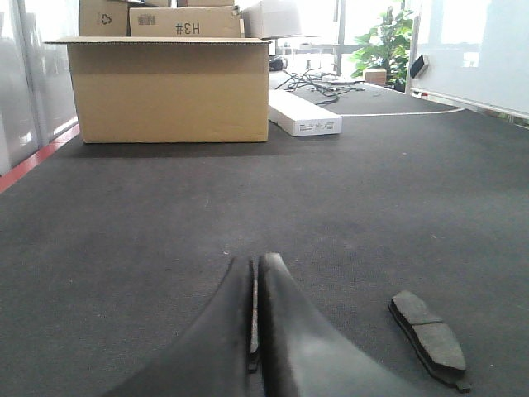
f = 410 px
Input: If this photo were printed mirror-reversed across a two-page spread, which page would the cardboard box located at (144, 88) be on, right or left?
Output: Right.
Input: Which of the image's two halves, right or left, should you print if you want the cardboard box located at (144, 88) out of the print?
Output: Right.
